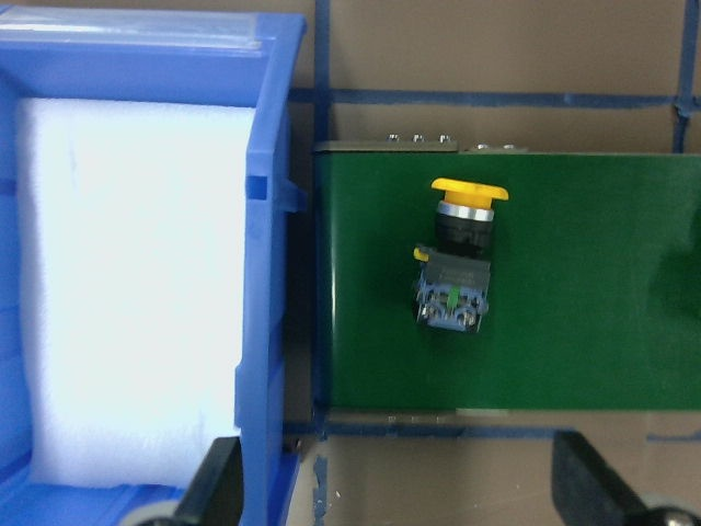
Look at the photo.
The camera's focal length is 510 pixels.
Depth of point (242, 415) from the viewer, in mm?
about 231 mm
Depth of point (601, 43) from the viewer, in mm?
about 342 mm
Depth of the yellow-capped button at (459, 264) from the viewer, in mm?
about 276 mm
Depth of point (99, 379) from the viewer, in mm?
about 330 mm
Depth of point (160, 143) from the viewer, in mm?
about 320 mm
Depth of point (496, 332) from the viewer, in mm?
about 285 mm
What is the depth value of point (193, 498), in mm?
about 113 mm
